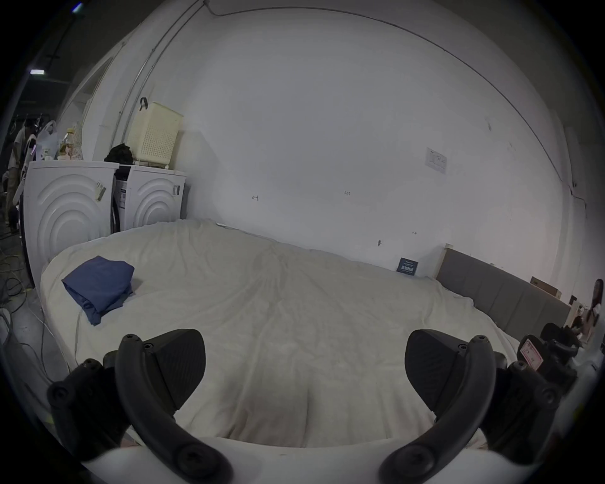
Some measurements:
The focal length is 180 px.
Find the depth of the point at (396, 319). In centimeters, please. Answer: 54.9
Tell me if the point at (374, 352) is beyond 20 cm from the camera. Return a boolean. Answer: True
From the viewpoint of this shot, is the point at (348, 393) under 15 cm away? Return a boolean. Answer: False
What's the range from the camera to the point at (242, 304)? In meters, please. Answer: 0.453
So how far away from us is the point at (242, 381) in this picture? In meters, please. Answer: 0.241
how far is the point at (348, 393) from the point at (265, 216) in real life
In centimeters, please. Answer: 121.2
